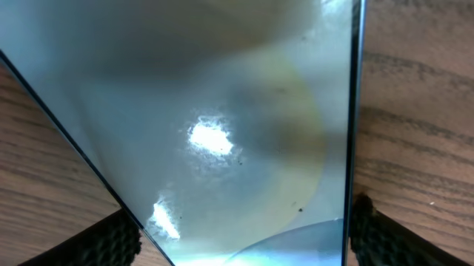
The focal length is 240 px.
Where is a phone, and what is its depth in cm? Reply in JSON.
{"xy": [195, 91], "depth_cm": 6.3}
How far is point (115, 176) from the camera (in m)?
0.080
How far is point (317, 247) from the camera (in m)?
0.096
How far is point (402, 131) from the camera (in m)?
0.073
